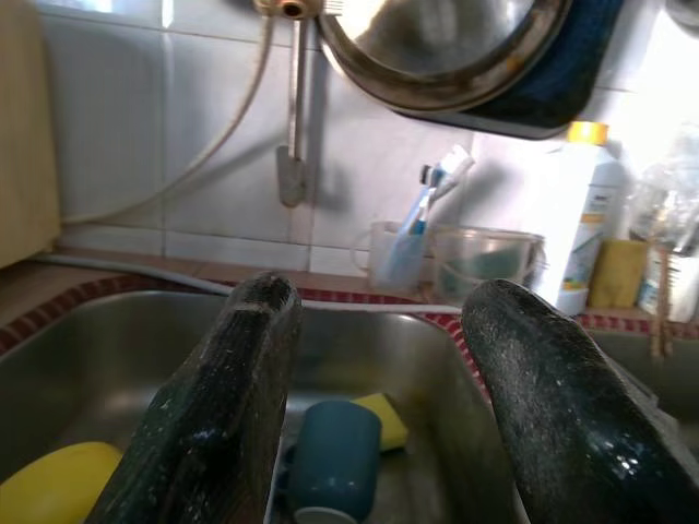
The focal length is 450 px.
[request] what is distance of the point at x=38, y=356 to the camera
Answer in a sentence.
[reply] As far as I can tell, the point at x=38, y=356 is 37.6 cm from the camera.
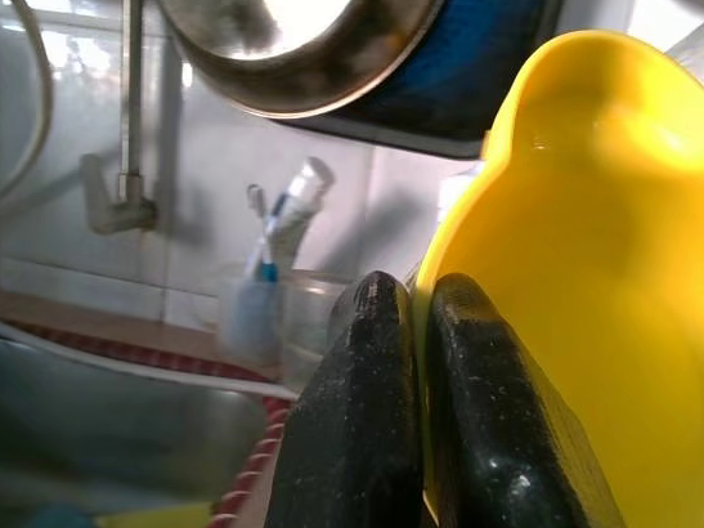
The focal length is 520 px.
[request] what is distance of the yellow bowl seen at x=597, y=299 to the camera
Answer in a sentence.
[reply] As far as I can tell, the yellow bowl seen at x=597, y=299 is 15.2 cm from the camera.
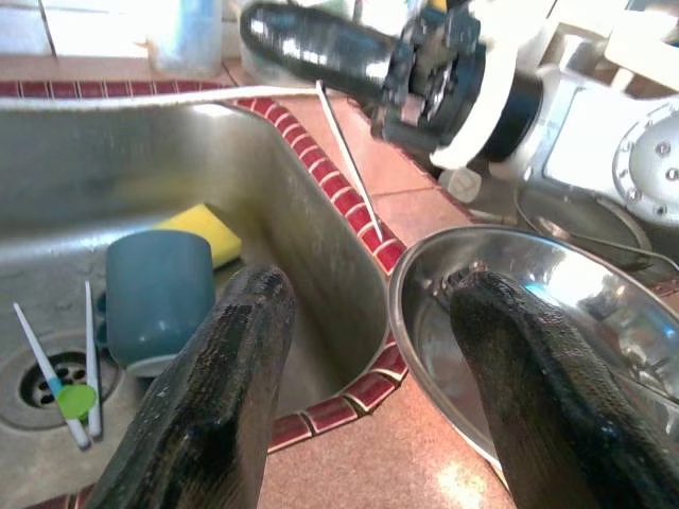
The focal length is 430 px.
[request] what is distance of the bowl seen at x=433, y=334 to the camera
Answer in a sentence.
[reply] As far as I can tell, the bowl seen at x=433, y=334 is 18.7 cm from the camera.
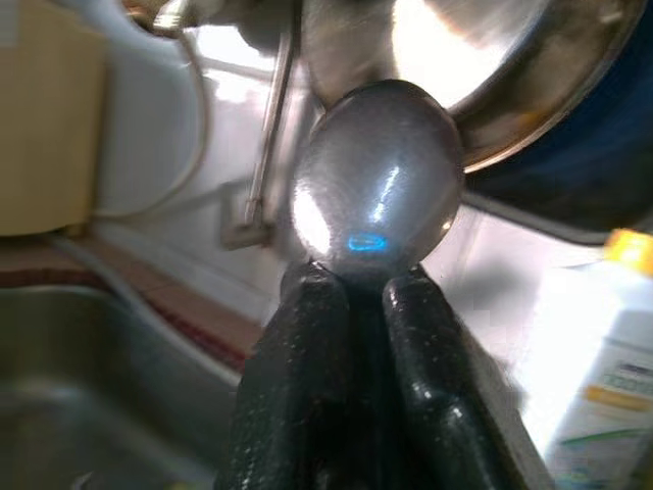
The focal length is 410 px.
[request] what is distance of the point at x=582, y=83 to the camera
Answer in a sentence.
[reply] As far as I can tell, the point at x=582, y=83 is 26.0 cm from the camera.
